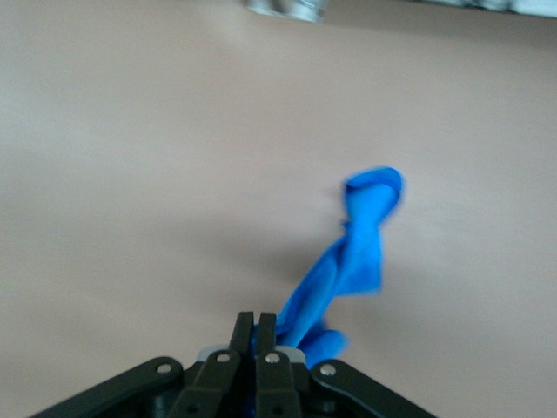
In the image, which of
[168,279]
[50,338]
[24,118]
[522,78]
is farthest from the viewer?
[24,118]

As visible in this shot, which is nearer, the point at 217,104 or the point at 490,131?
the point at 490,131

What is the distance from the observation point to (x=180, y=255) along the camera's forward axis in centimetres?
43.9

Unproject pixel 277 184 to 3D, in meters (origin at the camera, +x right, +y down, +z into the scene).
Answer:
(-0.004, -0.032, 0.416)

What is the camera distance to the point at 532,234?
350 mm

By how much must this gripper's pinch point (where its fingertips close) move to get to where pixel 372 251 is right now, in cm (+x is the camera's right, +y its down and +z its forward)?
(9.4, -2.3, 14.2)

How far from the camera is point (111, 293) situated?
1.506 ft

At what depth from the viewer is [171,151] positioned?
0.452 metres

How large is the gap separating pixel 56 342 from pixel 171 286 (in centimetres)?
20.0

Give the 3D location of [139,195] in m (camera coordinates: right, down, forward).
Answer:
(-0.193, -0.020, 0.459)

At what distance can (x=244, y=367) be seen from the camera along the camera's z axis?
4.92 inches

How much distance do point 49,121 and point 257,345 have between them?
537 millimetres

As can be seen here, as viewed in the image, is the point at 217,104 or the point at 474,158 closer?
the point at 474,158

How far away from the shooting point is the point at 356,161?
0.396 metres

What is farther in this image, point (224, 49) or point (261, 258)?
point (224, 49)

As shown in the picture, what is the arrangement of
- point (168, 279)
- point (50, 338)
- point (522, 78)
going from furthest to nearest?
point (50, 338) > point (168, 279) > point (522, 78)

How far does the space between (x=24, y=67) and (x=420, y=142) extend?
1.939 feet

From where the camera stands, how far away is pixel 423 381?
0.363 m

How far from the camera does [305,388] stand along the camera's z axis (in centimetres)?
10.8

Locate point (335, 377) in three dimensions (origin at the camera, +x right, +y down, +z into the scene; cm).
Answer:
(1.7, 5.2, 10.5)

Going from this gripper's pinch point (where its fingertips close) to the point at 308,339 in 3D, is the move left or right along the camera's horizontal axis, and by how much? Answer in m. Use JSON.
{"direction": "right", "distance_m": 0.040}

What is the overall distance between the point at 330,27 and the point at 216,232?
0.957 feet

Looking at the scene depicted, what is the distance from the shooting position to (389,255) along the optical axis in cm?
38.0

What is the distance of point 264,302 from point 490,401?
0.262 meters

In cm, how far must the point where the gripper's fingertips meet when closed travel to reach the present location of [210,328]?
28.5

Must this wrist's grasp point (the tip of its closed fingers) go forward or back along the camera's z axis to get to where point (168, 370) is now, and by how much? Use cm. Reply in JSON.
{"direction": "back", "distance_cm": 5.5}

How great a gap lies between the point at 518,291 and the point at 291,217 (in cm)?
25.4
